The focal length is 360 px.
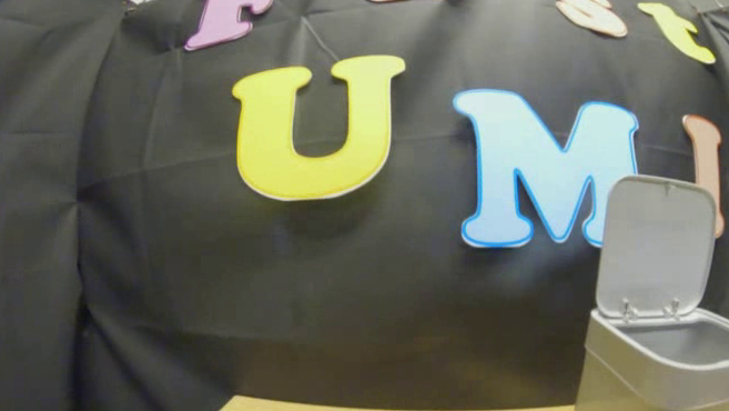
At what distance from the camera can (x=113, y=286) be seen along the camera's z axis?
691mm

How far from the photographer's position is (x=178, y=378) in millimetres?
638

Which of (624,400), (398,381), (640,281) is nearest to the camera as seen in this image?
(624,400)

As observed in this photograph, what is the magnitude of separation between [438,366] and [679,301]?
45.4 centimetres

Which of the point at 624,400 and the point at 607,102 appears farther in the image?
the point at 607,102

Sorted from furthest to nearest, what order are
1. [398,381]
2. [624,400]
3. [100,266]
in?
[100,266] → [398,381] → [624,400]

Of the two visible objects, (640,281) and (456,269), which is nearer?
(640,281)

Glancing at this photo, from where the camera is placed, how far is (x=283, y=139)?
0.670 meters

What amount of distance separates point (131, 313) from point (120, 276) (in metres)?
0.106

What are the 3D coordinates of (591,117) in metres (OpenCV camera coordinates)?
(0.453, -0.241, 0.611)

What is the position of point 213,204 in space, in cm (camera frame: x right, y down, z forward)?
(-30.3, -1.5, 67.7)

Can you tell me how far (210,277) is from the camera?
656 millimetres

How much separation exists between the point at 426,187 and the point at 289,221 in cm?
26.0

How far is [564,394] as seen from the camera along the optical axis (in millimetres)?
532

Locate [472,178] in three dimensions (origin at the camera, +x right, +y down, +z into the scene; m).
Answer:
(0.192, -0.062, 0.626)

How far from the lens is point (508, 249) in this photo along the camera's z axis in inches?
23.32

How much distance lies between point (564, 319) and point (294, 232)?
535 mm

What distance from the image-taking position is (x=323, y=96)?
0.688 m

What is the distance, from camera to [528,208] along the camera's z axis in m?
0.594

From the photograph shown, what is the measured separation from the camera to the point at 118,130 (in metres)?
0.752

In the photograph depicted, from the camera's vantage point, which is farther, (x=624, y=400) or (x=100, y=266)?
(x=100, y=266)

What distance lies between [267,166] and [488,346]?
56.4 cm

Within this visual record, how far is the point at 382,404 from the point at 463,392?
0.531 feet
